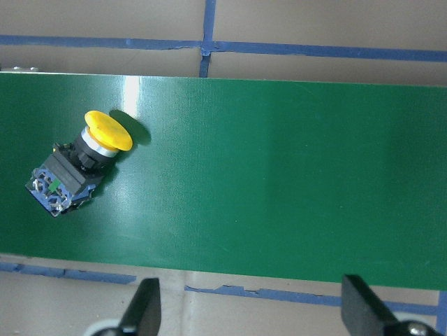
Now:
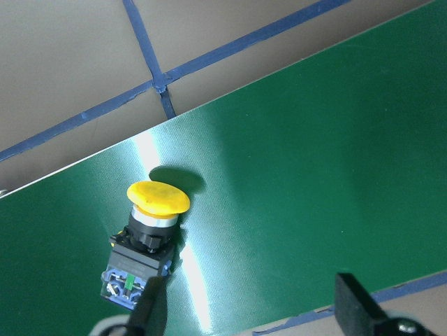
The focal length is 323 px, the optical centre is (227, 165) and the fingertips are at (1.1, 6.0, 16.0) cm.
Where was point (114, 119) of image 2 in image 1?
[153, 57]
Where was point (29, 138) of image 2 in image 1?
[69, 37]
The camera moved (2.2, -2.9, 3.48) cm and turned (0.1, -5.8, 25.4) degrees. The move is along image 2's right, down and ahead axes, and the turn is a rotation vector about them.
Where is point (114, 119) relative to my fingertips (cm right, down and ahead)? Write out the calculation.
In image 1: (153, 57)
Lens distortion: small
With the camera's turn undone = (153, 57) rotated by (-0.1, 5.8, -25.4) degrees = (148, 94)
Parallax in x = 148 − 114 = 34 px
Pixels from centre = 148 − 227 = -79 px
Depth = (focal length × move right − pixels from centre × move ahead) ÷ parallax = (323 × 2.2 − (-79) × 3.48) ÷ 34 = (710.6 − (-274.92)) ÷ 34 = 985.52 ÷ 34 = 29.0 cm
Right of the camera = (x − centre x) × depth ÷ focal length = (114 − 227) × 29.0 ÷ 323 = -10.1 cm
Down from the camera = (y − centre y) × depth ÷ focal length = (119 − 165) × 29.0 ÷ 323 = -4.1 cm
Offset = (right, down, depth) − fingertips = (-10.1, -4.1, 29.0) − (1.1, 6.0, 16.0) = (-11.2, -10.1, 13.0) cm
Between the fingers? no
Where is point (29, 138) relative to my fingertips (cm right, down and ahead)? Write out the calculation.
In image 1: (69, 37)
Lens distortion: small
With the camera's turn undone = (69, 37) rotated by (-0.1, 5.8, -25.4) degrees = (70, 113)
Parallax in x = 70 − 29 = 41 px
Pixels from centre = 70 − 227 = -157 px
Depth = (focal length × move right − pixels from centre × move ahead) ÷ parallax = (323 × 2.2 − (-157) × 3.48) ÷ 41 = (710.6 − (-546.36)) ÷ 41 = 1256.96 ÷ 41 = 30.7 cm
Right of the camera = (x − centre x) × depth ÷ focal length = (29 − 227) × 30.7 ÷ 323 = -18.8 cm
Down from the camera = (y − centre y) × depth ÷ focal length = (138 − 165) × 30.7 ÷ 323 = -2.6 cm
Offset = (right, down, depth) − fingertips = (-18.8, -2.6, 30.7) − (1.1, 6.0, 16.0) = (-19.9, -8.6, 14.7) cm
Between the fingers? no
